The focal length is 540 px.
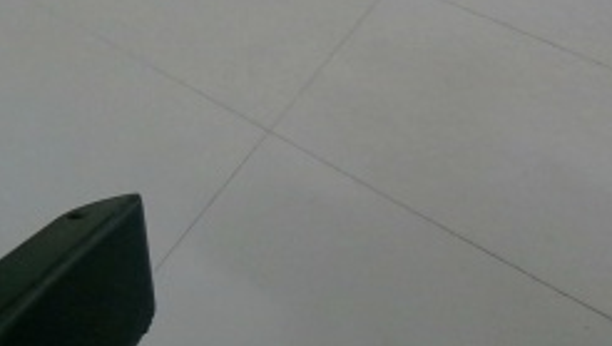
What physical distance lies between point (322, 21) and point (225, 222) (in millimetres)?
100

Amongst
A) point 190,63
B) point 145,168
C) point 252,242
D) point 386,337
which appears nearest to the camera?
point 386,337

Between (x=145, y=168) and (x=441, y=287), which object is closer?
(x=441, y=287)

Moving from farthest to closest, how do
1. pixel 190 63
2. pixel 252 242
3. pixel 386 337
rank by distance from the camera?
pixel 190 63
pixel 252 242
pixel 386 337

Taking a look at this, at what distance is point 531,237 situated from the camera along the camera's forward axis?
179 mm

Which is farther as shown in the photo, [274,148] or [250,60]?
[250,60]

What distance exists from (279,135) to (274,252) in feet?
0.159

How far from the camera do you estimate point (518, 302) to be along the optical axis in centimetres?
17.0

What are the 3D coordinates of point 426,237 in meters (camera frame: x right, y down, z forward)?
(0.042, 0.023, 0.186)

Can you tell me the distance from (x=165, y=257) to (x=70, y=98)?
0.295 feet

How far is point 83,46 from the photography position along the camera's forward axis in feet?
0.839

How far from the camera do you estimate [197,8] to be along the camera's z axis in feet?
0.837

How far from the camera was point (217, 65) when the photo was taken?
238mm

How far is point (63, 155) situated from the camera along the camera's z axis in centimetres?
22.9

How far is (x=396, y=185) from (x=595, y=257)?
0.073m

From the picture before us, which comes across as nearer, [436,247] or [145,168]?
[436,247]

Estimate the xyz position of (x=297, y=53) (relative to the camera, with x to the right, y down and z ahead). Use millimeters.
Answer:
(-3, -51, 233)

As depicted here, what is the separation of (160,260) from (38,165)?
2.78 inches

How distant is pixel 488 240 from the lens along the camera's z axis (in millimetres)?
181

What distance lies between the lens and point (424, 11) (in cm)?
23.3

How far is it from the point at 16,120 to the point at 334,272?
6.03 inches

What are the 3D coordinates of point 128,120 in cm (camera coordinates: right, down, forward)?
(-7.2, -2.1, 23.2)

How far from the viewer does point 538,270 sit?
17.3cm
